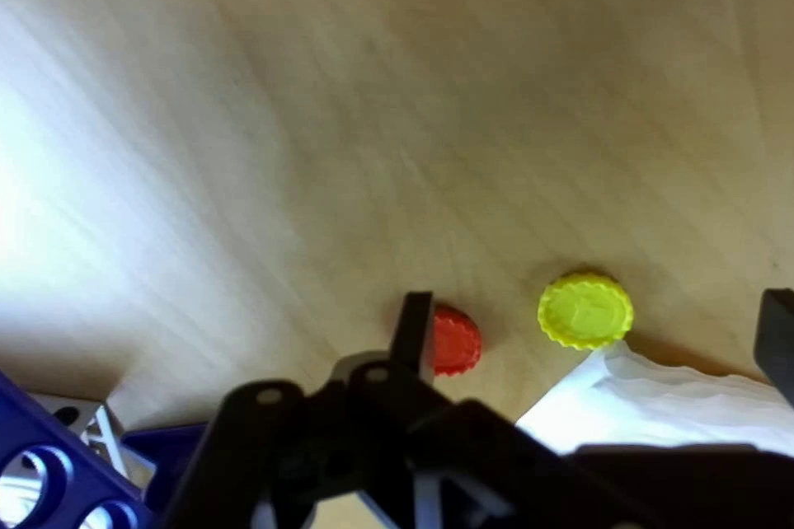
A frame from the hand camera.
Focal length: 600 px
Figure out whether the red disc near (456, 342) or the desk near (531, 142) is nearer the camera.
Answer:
the desk
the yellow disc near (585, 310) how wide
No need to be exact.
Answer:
32 mm
